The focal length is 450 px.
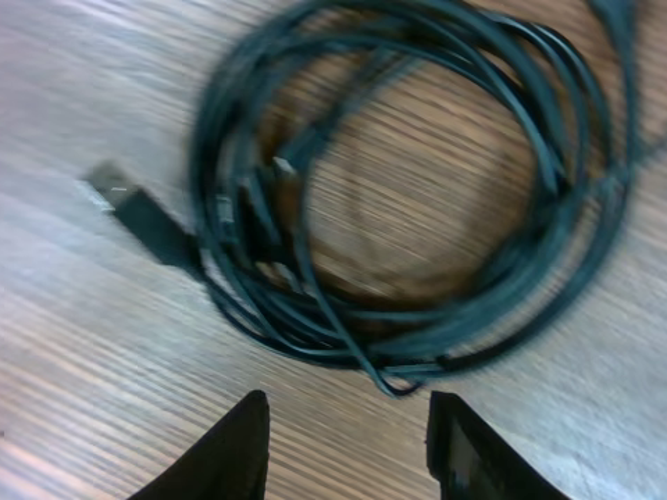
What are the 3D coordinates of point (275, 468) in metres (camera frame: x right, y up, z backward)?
(-0.025, -0.097, -0.202)

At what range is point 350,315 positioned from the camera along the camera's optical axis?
0.16 m

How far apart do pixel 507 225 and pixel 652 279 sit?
0.05m

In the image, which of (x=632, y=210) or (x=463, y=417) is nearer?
(x=463, y=417)

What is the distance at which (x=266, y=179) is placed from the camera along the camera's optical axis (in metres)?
0.15

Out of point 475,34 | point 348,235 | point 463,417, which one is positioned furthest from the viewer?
point 348,235

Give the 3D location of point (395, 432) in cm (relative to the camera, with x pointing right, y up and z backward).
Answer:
(2.5, -7.3, -17.9)

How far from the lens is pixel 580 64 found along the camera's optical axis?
121mm

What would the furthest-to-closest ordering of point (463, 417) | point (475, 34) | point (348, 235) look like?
1. point (348, 235)
2. point (475, 34)
3. point (463, 417)

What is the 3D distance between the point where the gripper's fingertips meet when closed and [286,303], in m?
0.07

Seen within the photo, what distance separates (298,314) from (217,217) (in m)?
0.04

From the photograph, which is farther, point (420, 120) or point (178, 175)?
point (178, 175)

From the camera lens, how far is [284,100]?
0.484 ft

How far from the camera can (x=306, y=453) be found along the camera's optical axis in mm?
194

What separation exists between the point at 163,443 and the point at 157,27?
7.01 inches

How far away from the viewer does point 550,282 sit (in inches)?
5.65

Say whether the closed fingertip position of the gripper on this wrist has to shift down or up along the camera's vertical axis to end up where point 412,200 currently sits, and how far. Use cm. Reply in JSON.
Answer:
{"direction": "up", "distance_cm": 5.1}

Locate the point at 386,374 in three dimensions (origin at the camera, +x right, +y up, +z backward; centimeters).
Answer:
(2.0, -4.6, -16.5)

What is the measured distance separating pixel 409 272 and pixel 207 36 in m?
0.10

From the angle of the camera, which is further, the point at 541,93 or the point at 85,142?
the point at 85,142

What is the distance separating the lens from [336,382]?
17.8cm

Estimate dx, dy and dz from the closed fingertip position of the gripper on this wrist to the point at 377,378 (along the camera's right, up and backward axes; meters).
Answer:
(0.012, -0.012, -0.068)

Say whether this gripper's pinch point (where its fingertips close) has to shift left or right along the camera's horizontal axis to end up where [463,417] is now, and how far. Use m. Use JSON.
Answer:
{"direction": "right", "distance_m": 0.019}

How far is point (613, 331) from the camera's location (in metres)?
0.14

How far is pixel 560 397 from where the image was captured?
156 mm

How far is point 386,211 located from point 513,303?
5.1 cm

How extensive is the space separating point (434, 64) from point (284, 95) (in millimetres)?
48
